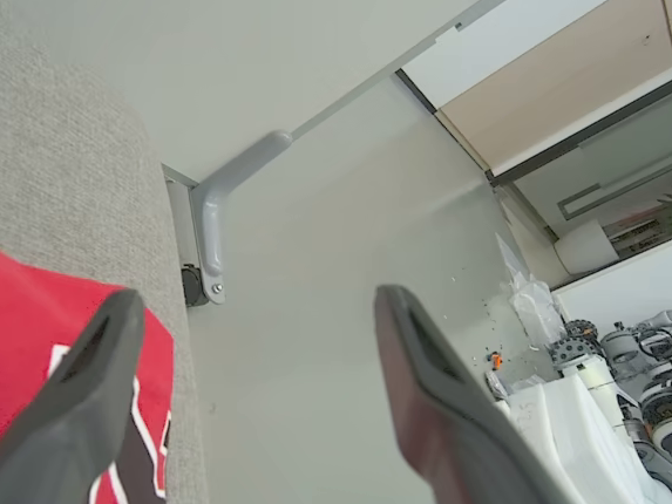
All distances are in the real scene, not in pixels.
Distance, pixel (618,82) to pixel (33,135)?
410 centimeters
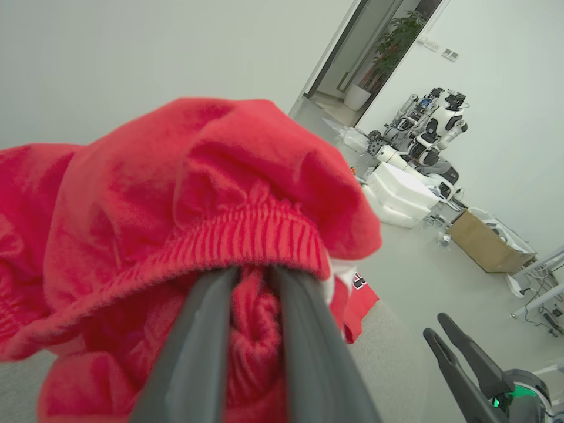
Distance, pixel (496,179) to pixel (466,245)?
106 centimeters
